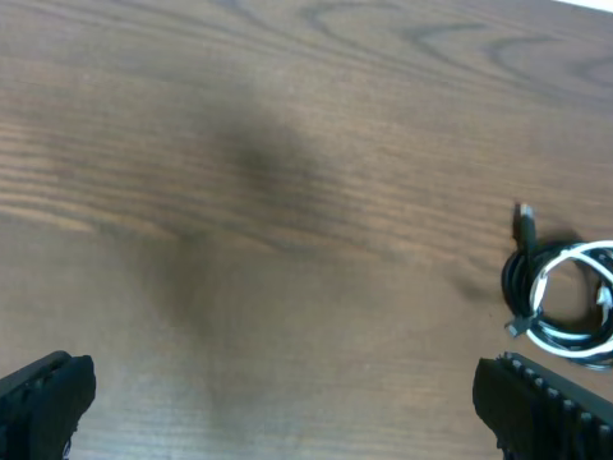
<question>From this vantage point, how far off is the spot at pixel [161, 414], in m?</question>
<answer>0.269 m</answer>
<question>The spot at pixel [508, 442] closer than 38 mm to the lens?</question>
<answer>Nope</answer>
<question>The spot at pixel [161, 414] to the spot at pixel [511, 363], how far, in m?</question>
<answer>0.245 m</answer>
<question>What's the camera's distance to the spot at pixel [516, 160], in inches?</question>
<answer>16.2 in</answer>
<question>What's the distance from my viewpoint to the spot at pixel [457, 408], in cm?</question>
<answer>31.5 cm</answer>
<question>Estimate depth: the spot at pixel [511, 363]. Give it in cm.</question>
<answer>9.0 cm</answer>
